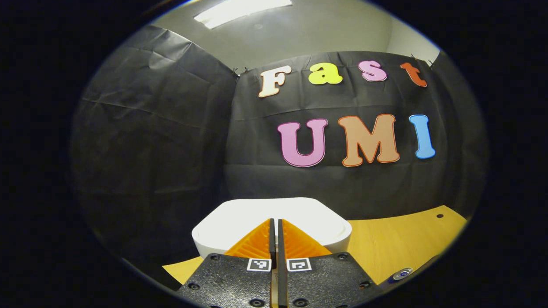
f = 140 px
Is pixel [167, 216] nearer to the camera than pixel [306, 94], or the other way round?
pixel [167, 216]
I'd like the distance from the camera to pixel [283, 181]. (Unit: centimeters) Leave out the unit.
83.3
What's the depth to pixel [279, 104] in centimeters? Leave out the unit.
88.8
need distance pixel [368, 175] to pixel [279, 104]
(Unit: centimeters) Leave out the unit.
75.6
